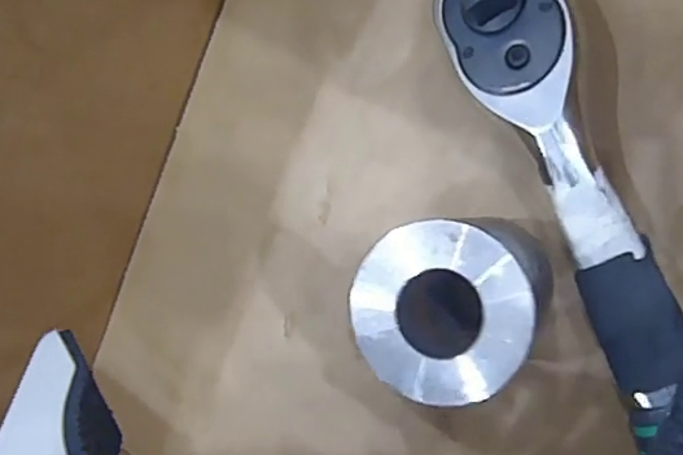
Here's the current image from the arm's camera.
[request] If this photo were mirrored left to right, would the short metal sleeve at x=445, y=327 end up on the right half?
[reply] no
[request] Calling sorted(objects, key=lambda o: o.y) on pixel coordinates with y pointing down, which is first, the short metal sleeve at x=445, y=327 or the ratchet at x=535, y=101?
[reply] the ratchet
